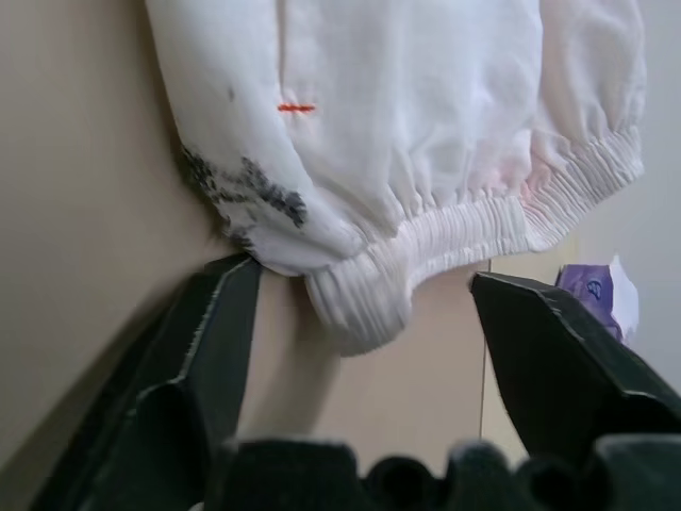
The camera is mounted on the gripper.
I want to know how far the point at (96, 167) is from the camera. Report lengths in cm.
8 cm
the point at (587, 282) further than 60 cm from cam
no
The point at (587, 282) from the point at (25, 445), distance in cm?
44 cm
What's the depth to the point at (304, 262) in cm?
9 cm
What's the range from the camera to the point at (271, 404) in cm?
10 cm
What is the distance between the camera and the point at (151, 199) in cm?
8 cm
Could you check which is nearer to the camera, the point at (25, 445) or the point at (520, 172)?
the point at (25, 445)
